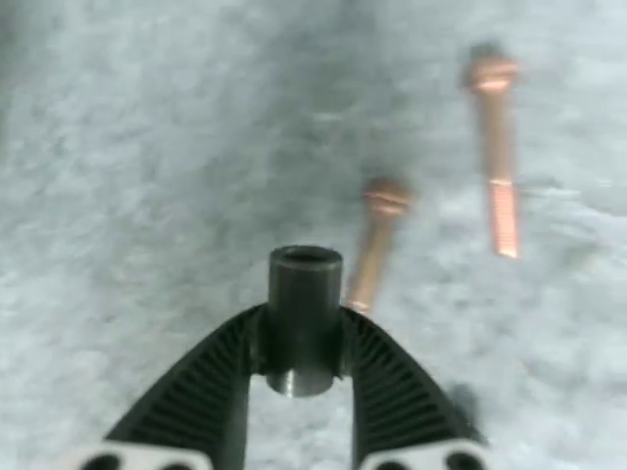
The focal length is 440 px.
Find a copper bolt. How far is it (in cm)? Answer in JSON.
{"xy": [493, 72], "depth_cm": 16.1}
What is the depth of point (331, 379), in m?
0.118
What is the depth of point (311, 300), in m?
0.110
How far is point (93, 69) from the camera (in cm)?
14.7
